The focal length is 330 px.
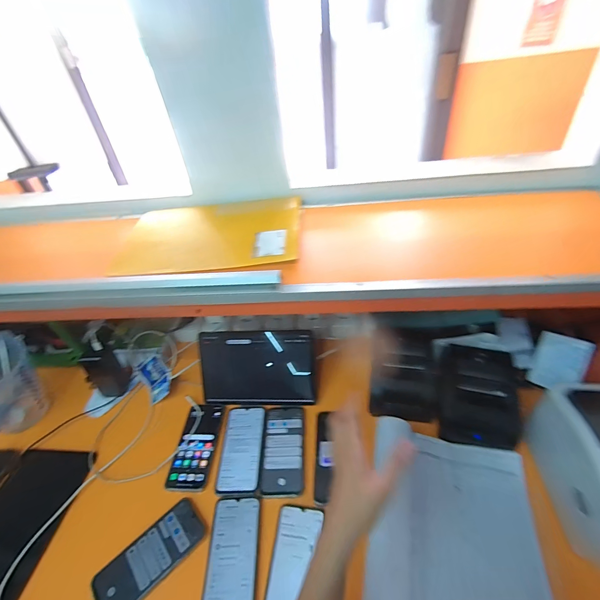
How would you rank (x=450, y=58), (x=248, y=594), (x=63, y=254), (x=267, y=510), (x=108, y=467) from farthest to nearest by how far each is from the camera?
(x=450, y=58)
(x=63, y=254)
(x=108, y=467)
(x=267, y=510)
(x=248, y=594)

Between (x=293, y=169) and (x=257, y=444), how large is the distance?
1890 mm

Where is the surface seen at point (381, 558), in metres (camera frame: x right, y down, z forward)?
(0.115, 0.366, 0.460)

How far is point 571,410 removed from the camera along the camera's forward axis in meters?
0.486

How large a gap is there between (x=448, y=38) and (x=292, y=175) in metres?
1.099

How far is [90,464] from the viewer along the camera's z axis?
64.2cm

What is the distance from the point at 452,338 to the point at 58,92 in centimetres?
144.6

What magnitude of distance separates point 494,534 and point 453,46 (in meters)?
2.175

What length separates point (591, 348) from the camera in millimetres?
630

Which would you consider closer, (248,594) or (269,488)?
(248,594)

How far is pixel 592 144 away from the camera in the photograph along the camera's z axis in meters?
0.636

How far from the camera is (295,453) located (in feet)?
2.030

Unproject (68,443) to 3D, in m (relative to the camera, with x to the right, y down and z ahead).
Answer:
(-0.493, 0.307, 0.693)

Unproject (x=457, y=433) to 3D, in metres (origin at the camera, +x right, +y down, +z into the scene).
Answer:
(0.287, 0.243, 0.593)

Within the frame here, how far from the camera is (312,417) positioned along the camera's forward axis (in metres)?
0.661

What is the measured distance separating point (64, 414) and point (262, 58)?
3.068 ft

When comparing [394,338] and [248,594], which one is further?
[394,338]

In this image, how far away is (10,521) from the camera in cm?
60.5

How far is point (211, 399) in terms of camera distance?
716mm

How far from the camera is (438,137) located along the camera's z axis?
2.045 m

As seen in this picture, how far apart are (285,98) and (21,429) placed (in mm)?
2059

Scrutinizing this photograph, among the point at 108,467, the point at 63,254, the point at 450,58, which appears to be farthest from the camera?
the point at 450,58
